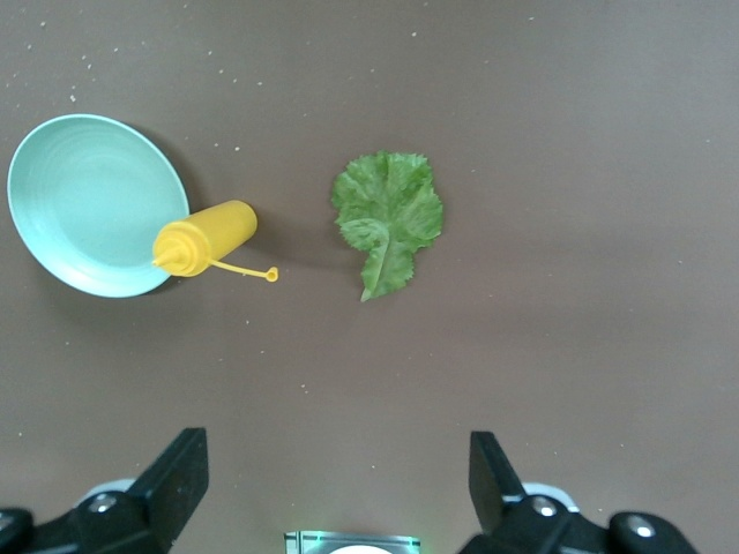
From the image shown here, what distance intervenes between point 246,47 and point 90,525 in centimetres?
45.9

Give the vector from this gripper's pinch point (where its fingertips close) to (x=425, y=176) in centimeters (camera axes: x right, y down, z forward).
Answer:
(6.7, -17.0, 31.5)

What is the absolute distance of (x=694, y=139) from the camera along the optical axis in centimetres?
46.0

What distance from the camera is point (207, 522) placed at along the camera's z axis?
646 millimetres

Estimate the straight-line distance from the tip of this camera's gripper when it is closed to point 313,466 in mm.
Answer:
490

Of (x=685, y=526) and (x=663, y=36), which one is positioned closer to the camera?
(x=663, y=36)

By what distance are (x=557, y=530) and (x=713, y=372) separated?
1.924 feet

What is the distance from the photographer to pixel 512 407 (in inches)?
22.33

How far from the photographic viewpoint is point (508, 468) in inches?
4.87

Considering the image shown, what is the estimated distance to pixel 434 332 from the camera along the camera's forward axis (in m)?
0.539

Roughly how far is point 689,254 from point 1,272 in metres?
0.807

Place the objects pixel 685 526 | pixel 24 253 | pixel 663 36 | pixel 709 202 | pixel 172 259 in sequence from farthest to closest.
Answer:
pixel 685 526 → pixel 24 253 → pixel 709 202 → pixel 663 36 → pixel 172 259

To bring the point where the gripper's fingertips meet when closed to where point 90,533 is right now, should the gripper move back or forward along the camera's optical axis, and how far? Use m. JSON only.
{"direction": "back", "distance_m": 0.069}

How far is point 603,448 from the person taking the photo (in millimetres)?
581

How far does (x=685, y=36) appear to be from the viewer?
1.416 feet

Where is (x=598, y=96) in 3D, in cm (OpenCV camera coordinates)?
(23.0, -18.6, 45.1)

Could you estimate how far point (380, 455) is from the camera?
0.597 meters

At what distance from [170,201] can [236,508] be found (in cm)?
44.0

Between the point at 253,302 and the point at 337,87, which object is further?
the point at 253,302

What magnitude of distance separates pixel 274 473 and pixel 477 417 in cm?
28.8

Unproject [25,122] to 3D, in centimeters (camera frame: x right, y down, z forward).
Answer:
(-37.6, -16.9, 48.0)

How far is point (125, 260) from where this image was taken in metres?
0.518

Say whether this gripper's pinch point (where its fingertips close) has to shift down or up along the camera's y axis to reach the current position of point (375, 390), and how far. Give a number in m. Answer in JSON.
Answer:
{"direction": "down", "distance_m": 0.082}

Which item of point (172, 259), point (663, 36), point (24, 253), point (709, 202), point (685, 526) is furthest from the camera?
point (685, 526)

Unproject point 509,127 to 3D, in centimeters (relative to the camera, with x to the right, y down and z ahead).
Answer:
(14.3, -15.8, 46.4)

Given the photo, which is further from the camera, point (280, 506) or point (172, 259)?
point (280, 506)

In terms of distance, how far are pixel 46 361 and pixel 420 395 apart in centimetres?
48.4
